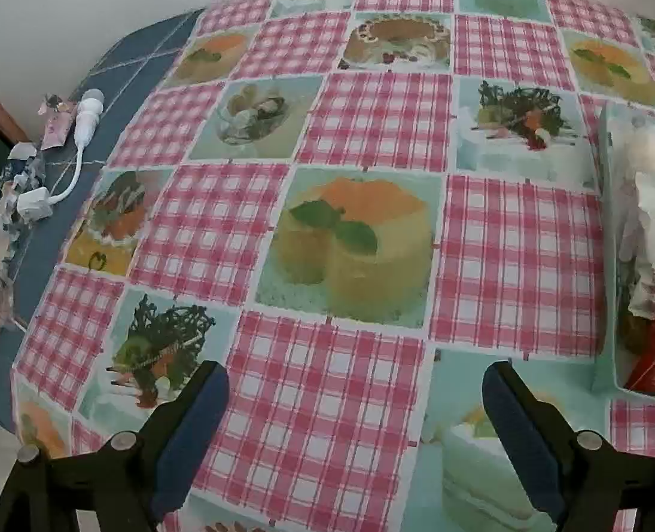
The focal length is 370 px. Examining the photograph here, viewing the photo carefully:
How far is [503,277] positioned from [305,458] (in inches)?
6.24

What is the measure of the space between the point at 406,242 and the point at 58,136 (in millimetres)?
515

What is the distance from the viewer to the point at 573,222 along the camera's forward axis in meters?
0.21

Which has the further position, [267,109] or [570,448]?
[267,109]

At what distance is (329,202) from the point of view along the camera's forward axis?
0.26m

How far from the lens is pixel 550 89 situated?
0.26 meters

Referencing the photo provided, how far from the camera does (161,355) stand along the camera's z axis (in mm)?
239

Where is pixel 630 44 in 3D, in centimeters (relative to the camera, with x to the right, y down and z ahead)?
(35.3, -26.8, 26.2)

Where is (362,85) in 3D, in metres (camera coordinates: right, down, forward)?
(0.031, -0.168, 0.311)

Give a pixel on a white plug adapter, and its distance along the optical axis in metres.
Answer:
(80, 120), 0.391 metres

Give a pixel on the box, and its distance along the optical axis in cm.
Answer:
[608,245], 17.9 cm

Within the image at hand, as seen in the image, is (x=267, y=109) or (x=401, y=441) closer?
(x=401, y=441)

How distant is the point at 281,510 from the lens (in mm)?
170

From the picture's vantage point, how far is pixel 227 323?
239 millimetres

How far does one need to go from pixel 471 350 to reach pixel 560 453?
13.8 centimetres

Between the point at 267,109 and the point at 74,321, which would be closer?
the point at 74,321

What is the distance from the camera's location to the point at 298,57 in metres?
0.36

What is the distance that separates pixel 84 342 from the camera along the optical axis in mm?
261

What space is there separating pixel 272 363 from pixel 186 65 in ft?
1.35
